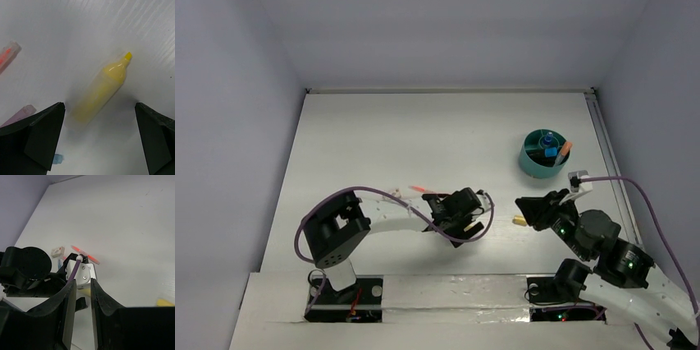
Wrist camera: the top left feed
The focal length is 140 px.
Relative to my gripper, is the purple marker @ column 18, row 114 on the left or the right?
left
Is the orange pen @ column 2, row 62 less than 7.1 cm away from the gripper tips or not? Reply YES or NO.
NO
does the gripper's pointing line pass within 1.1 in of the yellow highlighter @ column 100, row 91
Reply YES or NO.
YES
